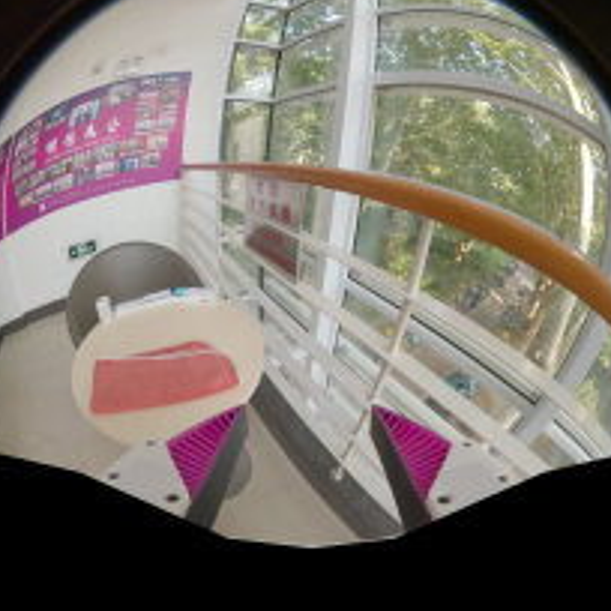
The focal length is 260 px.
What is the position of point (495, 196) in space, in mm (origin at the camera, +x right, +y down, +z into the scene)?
(1008, -592, 1025)

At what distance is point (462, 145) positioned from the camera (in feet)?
3.449

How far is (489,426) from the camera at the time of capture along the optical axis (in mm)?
367

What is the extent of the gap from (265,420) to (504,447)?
1.239 metres

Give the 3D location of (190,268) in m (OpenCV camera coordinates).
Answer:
(-0.656, -0.215, 1.384)

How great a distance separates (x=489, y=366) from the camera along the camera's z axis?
125.9 centimetres

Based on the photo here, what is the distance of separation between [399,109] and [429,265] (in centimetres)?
104.8

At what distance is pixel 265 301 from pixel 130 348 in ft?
1.844

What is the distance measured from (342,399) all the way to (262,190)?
1603 mm

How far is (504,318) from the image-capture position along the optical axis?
1104mm

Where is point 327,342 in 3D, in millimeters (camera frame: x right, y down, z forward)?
(207, 344, 2403)

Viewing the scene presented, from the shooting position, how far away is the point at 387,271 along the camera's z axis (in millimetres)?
1798

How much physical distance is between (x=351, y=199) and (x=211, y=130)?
1.615 metres

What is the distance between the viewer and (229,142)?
2312mm

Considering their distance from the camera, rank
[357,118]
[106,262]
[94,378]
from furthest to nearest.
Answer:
[357,118], [106,262], [94,378]

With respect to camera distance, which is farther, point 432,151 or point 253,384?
point 432,151

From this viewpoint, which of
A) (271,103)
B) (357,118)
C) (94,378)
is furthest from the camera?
(271,103)

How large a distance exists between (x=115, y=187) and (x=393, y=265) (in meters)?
2.522

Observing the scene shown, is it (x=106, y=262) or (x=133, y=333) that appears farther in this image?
(x=106, y=262)

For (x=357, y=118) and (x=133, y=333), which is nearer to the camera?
(x=133, y=333)

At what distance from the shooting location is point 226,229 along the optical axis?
1280 mm

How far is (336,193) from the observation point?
1663mm

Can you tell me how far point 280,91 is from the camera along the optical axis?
6.709ft
